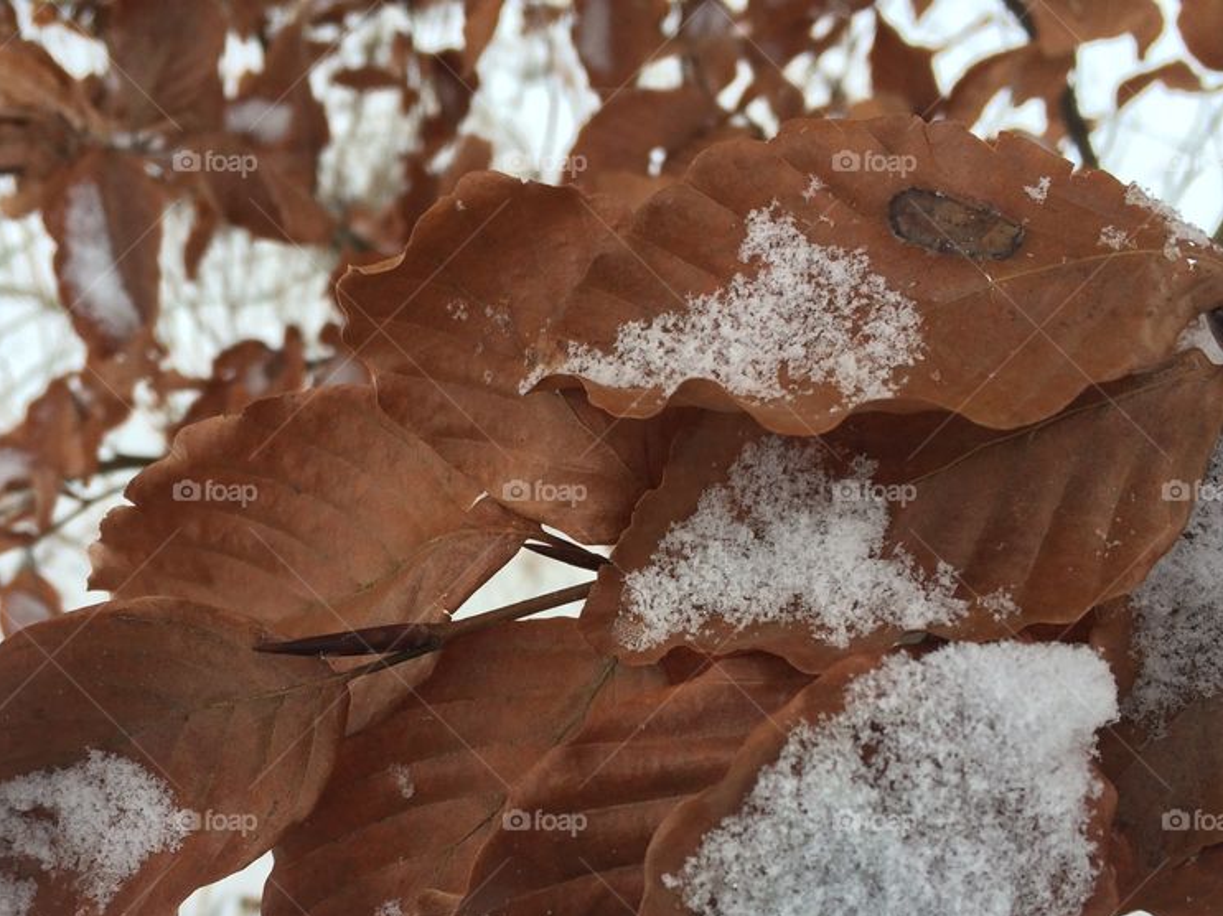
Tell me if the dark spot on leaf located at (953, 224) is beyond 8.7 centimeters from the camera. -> yes
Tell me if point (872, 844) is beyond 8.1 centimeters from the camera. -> yes
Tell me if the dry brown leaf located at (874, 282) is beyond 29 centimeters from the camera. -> no
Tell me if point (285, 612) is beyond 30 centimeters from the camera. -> no
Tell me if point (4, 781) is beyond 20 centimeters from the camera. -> no
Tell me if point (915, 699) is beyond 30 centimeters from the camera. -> no
